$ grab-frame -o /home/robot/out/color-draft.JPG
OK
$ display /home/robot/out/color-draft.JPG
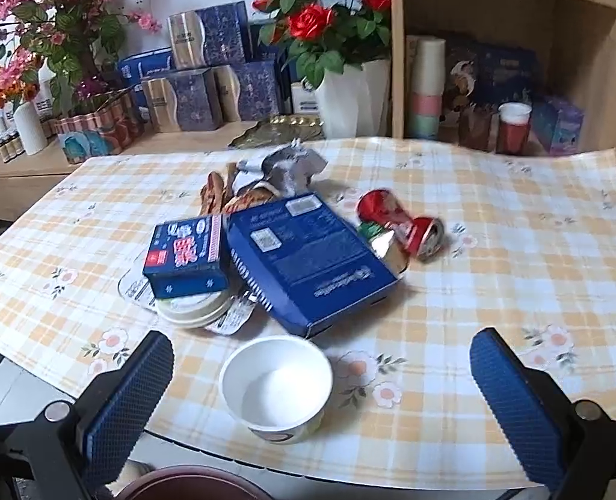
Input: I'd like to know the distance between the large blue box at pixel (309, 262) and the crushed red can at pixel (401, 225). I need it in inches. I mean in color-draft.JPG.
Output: approx. 4.6 inches
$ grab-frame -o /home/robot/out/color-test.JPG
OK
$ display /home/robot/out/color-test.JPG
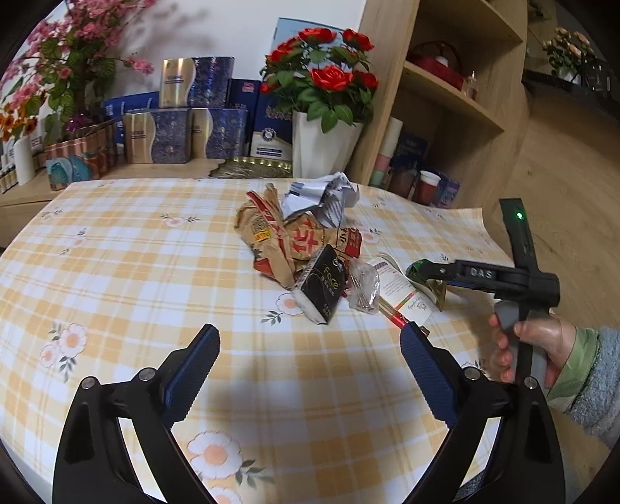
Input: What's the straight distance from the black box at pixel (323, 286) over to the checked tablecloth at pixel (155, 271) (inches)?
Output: approx. 7.5 inches
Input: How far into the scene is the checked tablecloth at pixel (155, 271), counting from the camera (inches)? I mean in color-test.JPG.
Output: approx. 9.2 inches
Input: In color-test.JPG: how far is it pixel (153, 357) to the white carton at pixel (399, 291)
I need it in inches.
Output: approx. 10.8 inches
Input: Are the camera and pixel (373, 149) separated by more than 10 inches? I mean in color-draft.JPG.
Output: yes
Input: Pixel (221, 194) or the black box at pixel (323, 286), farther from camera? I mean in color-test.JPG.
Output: pixel (221, 194)
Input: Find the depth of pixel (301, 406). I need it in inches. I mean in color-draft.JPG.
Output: approx. 11.5 inches
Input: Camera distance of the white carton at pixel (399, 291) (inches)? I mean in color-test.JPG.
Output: approx. 10.9 inches
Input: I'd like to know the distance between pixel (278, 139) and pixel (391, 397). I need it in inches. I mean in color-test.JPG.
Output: approx. 29.3 inches
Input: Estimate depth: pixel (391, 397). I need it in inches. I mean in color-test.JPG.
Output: approx. 7.0 inches
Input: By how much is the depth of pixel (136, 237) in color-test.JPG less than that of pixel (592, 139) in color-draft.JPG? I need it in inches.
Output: 11.7 inches
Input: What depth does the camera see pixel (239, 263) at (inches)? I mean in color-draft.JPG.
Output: approx. 13.7 inches
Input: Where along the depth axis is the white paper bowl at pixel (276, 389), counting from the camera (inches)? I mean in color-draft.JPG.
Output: approx. 12.1 inches
